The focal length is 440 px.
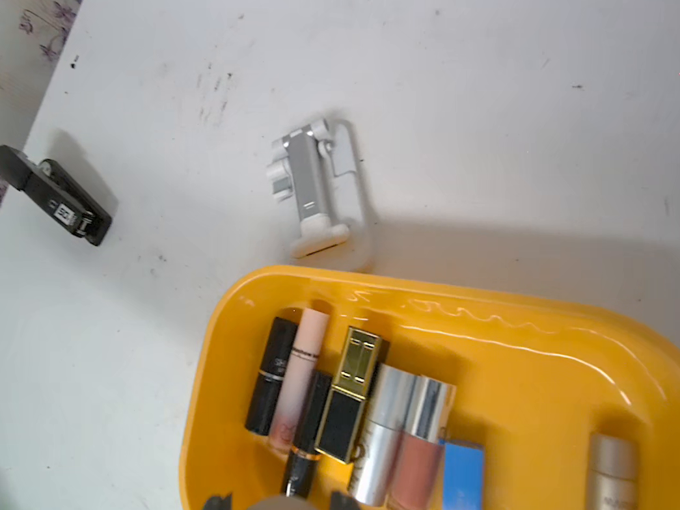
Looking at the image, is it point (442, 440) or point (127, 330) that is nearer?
point (442, 440)

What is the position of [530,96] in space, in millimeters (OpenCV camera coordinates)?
(115, -91, 297)

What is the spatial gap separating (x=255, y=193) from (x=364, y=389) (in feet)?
0.57

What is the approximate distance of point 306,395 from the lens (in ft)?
0.93

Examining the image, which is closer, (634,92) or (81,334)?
(634,92)

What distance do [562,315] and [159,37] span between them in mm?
441

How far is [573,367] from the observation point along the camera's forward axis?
0.830 ft

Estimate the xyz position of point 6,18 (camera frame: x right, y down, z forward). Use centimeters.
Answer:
(-42.4, -28.2, 50.6)

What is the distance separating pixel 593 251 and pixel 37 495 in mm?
487

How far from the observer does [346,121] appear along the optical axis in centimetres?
34.0

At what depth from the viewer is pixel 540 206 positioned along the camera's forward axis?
281 millimetres

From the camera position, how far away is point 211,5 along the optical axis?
0.42m

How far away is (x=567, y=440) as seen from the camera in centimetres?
24.7

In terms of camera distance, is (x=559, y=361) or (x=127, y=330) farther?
(x=127, y=330)

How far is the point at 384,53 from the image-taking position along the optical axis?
0.34m

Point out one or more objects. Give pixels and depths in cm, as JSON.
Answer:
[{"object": "storage box", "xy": [522, 410], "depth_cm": 25.6}]

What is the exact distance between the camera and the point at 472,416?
0.26 metres

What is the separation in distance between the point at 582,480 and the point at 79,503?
382 mm
